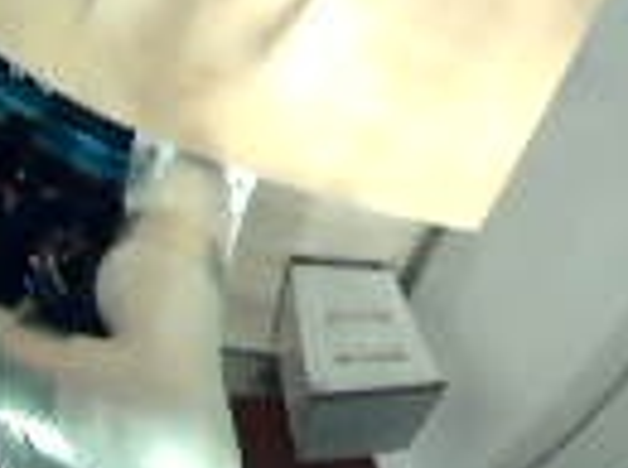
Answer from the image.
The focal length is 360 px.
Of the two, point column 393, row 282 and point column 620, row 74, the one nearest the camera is point column 620, row 74.
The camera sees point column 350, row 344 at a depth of 115 cm.
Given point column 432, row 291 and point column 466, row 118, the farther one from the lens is point column 432, row 291.
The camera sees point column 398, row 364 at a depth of 111 cm.
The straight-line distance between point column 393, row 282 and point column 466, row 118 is 105 cm.
